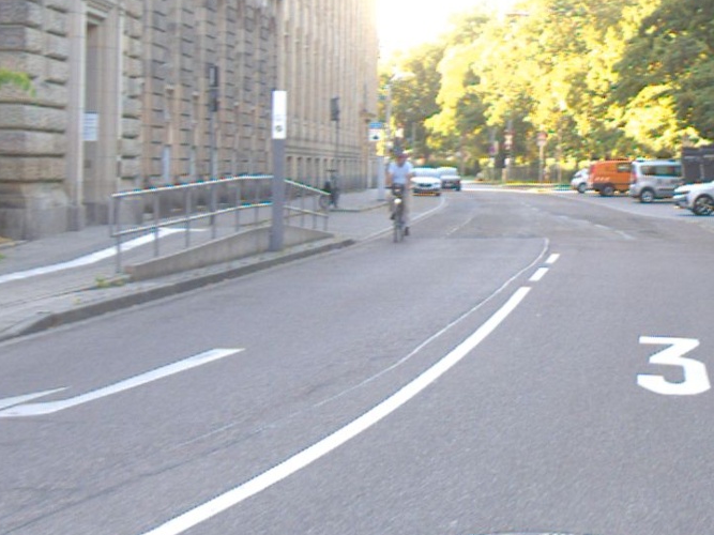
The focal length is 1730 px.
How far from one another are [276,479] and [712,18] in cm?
4514

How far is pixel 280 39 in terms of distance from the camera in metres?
59.8

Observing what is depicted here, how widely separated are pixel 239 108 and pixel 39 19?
27569mm

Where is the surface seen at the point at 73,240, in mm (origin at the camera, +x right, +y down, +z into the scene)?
(-4033, -375, 24835)

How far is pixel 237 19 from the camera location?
51.8m

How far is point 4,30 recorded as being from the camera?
78.7 feet

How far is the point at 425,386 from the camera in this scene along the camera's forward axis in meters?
11.6

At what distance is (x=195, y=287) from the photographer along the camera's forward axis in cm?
2091

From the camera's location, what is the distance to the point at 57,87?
2562 centimetres

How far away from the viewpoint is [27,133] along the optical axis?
24.2m

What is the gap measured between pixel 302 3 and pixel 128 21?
118 ft

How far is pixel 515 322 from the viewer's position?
1625 centimetres

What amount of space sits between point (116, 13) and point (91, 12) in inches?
55.6

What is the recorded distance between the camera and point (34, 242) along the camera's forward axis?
24329 millimetres

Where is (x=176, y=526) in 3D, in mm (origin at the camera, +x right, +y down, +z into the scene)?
(-730, 1002, 7157)

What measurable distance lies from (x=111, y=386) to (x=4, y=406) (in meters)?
1.08

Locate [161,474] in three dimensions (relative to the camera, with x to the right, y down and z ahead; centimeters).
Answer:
(-91, 91, 819)
